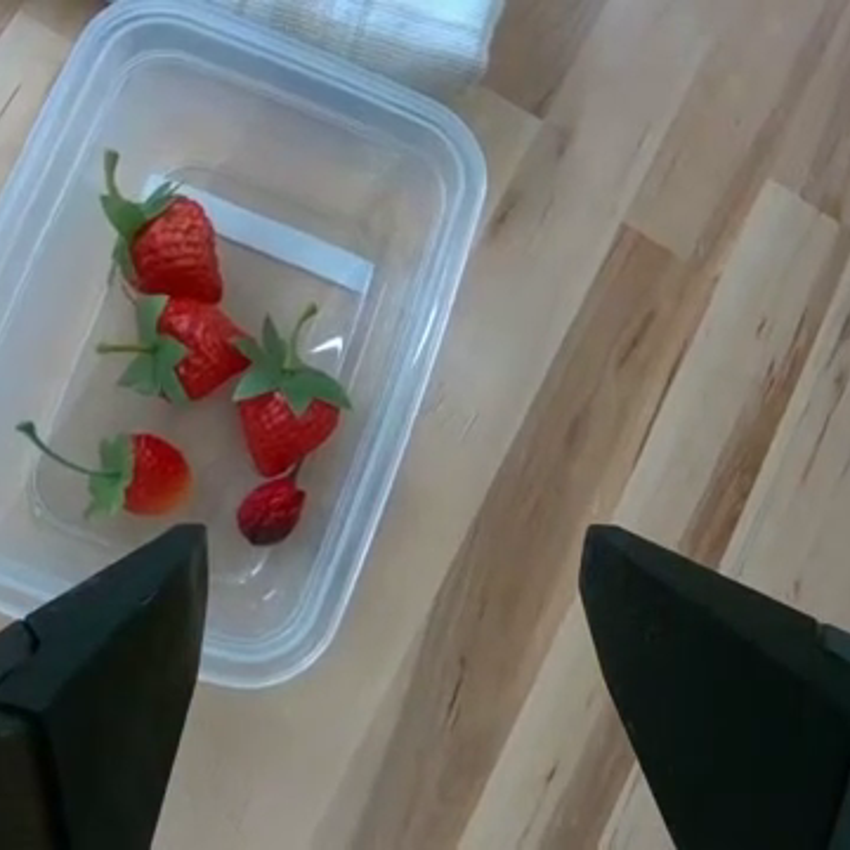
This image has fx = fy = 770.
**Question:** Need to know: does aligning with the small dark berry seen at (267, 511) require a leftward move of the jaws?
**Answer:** yep

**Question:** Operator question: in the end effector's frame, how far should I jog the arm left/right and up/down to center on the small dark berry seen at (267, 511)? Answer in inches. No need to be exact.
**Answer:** left by 1, down by 2

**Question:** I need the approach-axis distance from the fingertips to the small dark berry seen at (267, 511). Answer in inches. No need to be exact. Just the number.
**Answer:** 5

